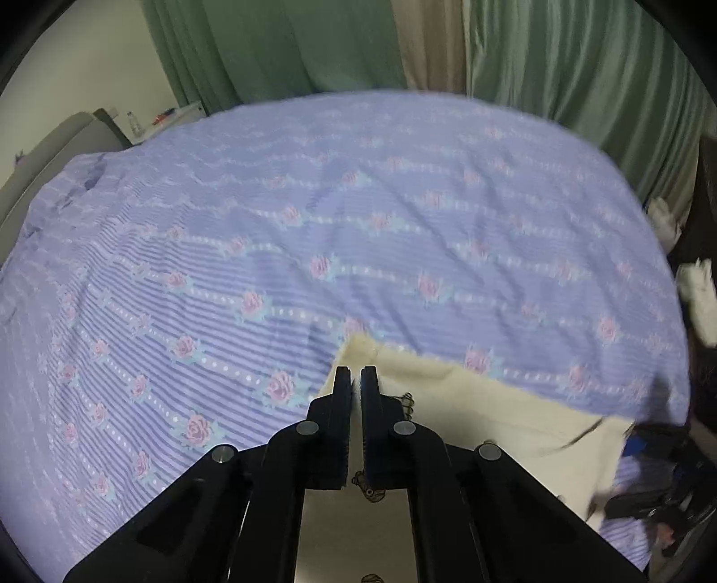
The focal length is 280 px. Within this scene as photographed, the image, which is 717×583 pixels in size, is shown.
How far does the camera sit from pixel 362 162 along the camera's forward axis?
280 mm

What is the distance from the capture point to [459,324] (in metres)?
0.180

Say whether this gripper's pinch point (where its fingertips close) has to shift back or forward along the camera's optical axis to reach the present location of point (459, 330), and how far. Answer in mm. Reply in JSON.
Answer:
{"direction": "forward", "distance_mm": 47}

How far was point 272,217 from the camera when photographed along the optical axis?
0.243 m

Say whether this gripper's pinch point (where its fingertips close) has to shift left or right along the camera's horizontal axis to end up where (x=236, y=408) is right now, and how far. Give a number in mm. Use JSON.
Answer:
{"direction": "left", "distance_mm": 76}

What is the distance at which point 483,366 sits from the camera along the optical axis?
0.163m

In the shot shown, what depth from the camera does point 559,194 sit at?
0.834 feet

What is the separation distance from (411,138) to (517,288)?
0.790ft

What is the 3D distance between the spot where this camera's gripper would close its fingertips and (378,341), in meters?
0.047

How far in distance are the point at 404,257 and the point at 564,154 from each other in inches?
15.13

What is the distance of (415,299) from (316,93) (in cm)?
135.7

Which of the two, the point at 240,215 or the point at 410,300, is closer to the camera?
the point at 410,300

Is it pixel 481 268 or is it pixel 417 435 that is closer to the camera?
pixel 417 435

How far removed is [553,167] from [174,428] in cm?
51.8

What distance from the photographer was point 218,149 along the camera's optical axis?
1.193 feet

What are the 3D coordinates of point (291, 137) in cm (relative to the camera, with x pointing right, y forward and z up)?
(-9.2, 34.1, 24.2)

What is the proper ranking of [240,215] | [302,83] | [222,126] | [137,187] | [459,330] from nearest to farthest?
[459,330]
[240,215]
[137,187]
[222,126]
[302,83]

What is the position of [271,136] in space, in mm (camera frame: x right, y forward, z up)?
(-129, 355, 258)

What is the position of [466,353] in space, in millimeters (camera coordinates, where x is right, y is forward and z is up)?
(73, 169, -33)

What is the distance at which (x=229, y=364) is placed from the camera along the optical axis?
0.173 m

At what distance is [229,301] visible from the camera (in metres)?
0.200

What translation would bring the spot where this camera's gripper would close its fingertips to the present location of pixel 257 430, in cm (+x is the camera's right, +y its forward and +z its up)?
(-6.0, 2.0, -4.4)

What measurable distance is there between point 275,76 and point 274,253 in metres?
1.391

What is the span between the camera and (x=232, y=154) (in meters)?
0.340

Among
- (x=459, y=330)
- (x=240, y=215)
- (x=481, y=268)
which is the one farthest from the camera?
(x=240, y=215)

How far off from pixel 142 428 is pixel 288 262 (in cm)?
18.0

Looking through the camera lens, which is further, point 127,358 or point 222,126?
point 222,126
